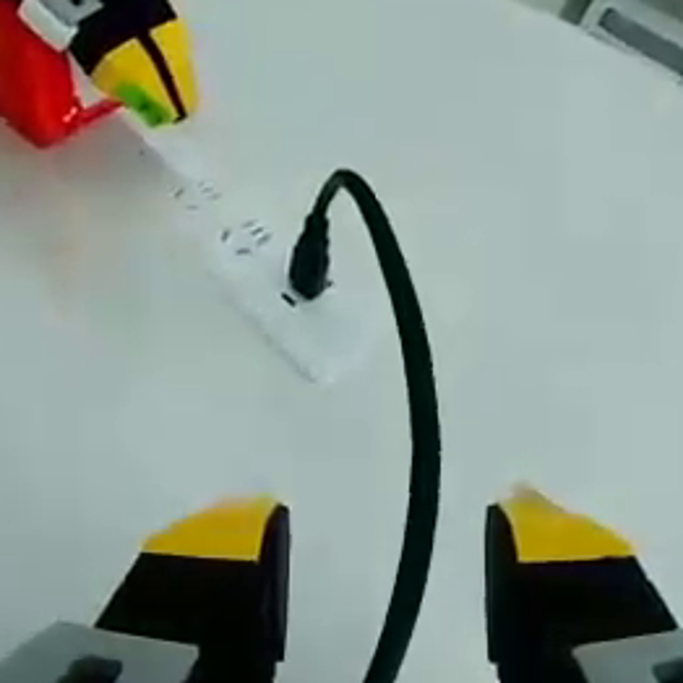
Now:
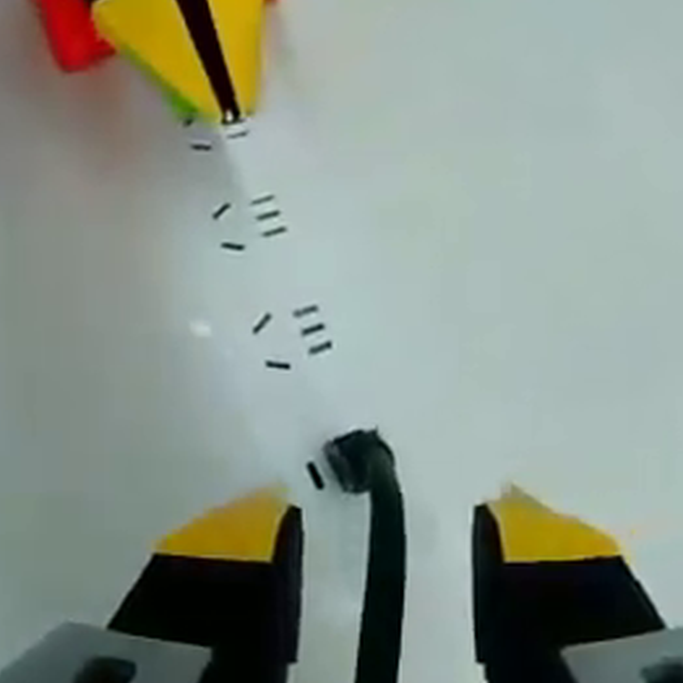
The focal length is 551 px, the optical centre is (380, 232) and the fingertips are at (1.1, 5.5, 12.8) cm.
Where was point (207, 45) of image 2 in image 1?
[166, 76]
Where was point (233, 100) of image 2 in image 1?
[182, 108]
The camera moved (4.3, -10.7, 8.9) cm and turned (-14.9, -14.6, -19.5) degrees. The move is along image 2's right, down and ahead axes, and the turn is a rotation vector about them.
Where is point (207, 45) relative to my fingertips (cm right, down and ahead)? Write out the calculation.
In image 1: (166, 76)
Lens distortion: large, but it has little effect on this depth
Corrected for the turn = (166, 76) rotated by (14.9, 14.6, 19.5) degrees = (390, -126)
Shift in x = 390 - 207 = 183 px
Pixels from centre = 390 - 380 = 10 px
Depth = (focal length * move right - pixels from centre * move ahead) / shift = (551 * 4.3 - 10 * 8.9) / 183 = (2369.3 - 89) / 183 = 2280.3 / 183 = 12.5 cm
Right of the camera ≈ -4.3 cm
Down from the camera ≈ -4.6 cm
Offset = (right, down, depth) - fingertips = (-4.3, -4.6, 12.5) - (1.1, 5.5, 12.8) = (-5.4, -10.1, -0.3) cm
Between the fingers? no
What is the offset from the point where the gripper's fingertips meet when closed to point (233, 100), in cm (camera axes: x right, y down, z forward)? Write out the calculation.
In image 1: (182, 108)
Lens distortion: too large to triangulate
Depth ≈ 14.4 cm
Right of the camera ≈ -4.0 cm
Down from the camera ≈ -3.6 cm
Offset = (right, down, depth) - fingertips = (-4.0, -3.6, 14.4) - (1.1, 5.5, 12.8) = (-5.1, -9.1, 1.6) cm
Between the fingers? no
